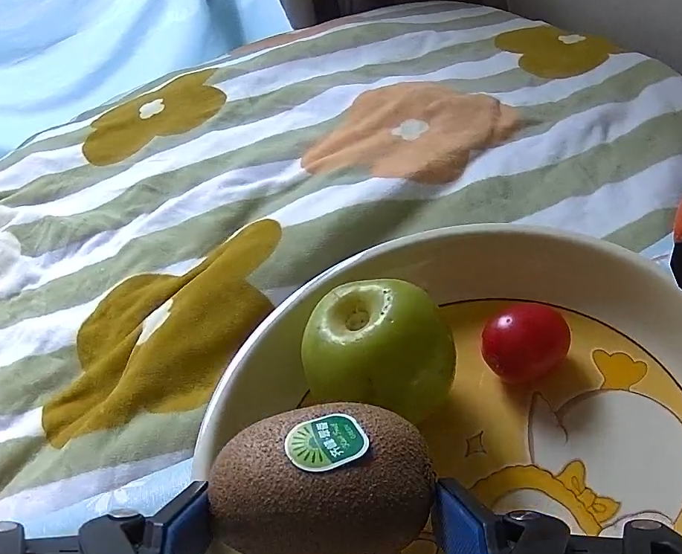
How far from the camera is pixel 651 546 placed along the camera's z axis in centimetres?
8.0

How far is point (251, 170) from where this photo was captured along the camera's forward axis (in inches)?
28.44

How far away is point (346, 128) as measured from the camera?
2.466ft

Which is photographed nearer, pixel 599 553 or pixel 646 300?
pixel 599 553

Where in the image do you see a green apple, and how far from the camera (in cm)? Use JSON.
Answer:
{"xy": [378, 349], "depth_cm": 17.0}

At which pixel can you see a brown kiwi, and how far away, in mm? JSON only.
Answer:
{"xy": [323, 487], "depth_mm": 122}

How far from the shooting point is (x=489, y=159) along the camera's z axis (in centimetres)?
64.1

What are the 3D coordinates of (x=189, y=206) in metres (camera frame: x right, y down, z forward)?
(-0.192, -0.094, 0.690)

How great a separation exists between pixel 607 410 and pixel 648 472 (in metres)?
0.029

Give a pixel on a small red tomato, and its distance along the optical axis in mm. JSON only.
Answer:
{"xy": [525, 342], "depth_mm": 190}

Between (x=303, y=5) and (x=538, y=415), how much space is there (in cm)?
130.8

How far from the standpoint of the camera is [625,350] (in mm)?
200

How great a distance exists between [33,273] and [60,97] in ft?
2.510

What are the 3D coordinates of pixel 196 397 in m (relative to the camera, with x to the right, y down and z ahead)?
(-0.123, 0.101, 0.454)

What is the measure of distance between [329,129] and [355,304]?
0.617 m

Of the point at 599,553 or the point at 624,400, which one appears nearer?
the point at 599,553

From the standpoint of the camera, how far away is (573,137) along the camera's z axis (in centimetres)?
63.9

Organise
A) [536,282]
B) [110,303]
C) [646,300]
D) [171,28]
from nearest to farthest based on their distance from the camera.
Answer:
[646,300] < [536,282] < [110,303] < [171,28]

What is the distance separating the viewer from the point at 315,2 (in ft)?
4.164

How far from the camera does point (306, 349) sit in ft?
0.592
